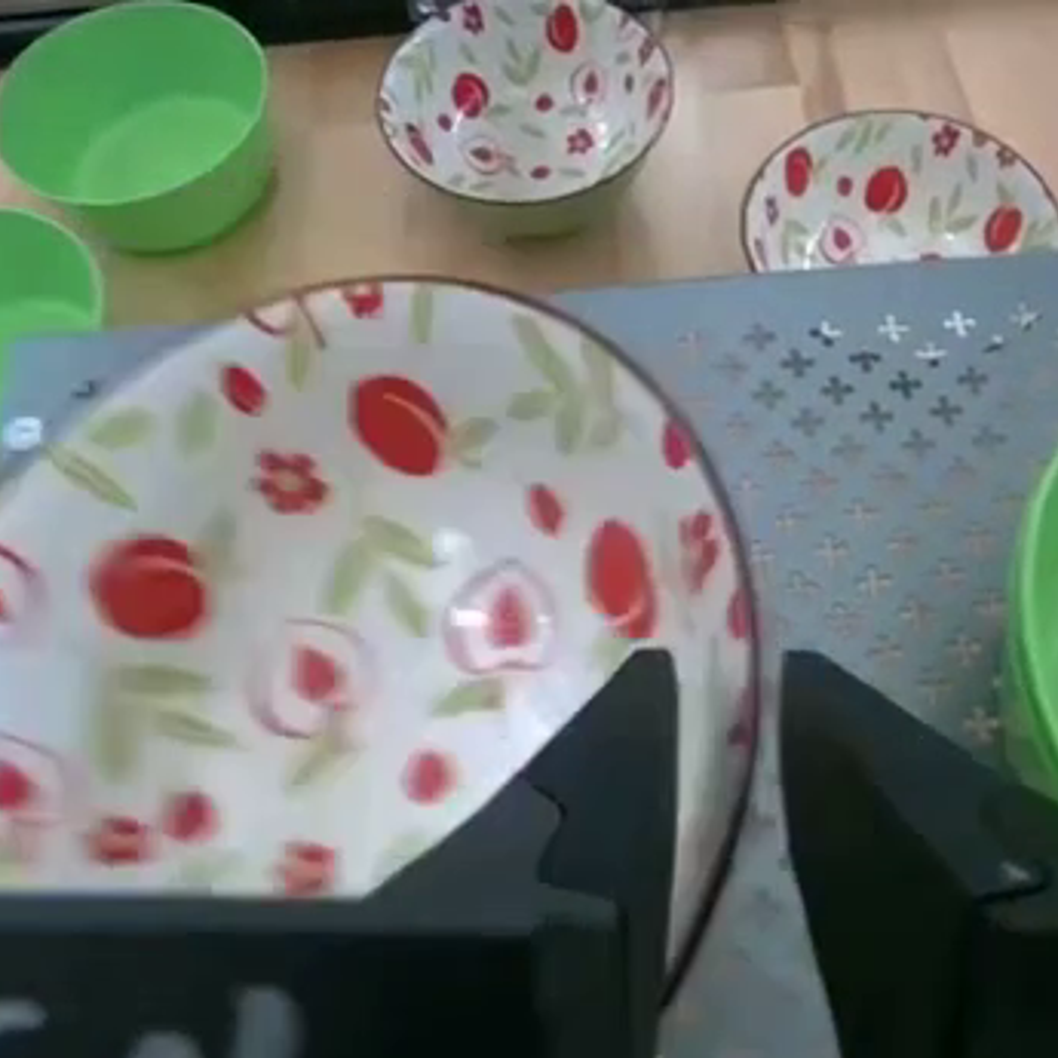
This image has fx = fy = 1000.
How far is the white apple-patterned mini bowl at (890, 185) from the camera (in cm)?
39.5
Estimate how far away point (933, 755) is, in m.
0.08
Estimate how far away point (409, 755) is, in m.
0.16
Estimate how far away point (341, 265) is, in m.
0.46
